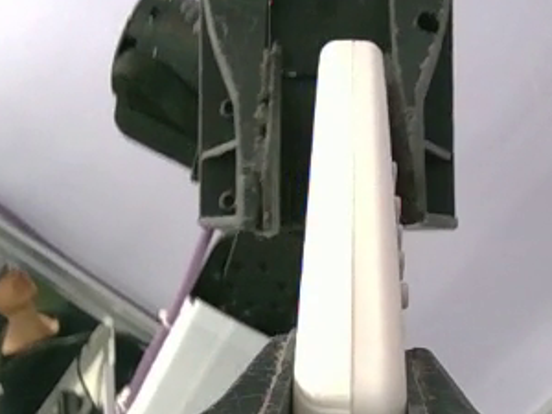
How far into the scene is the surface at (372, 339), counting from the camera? roughly 0.119m
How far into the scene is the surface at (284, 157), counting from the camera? roughly 0.268m
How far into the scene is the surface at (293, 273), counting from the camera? roughly 0.372m
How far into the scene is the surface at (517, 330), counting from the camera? roughly 0.774m
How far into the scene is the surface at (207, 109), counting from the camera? roughly 0.261m
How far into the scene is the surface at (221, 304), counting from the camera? roughly 0.402m
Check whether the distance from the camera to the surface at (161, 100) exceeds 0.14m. yes
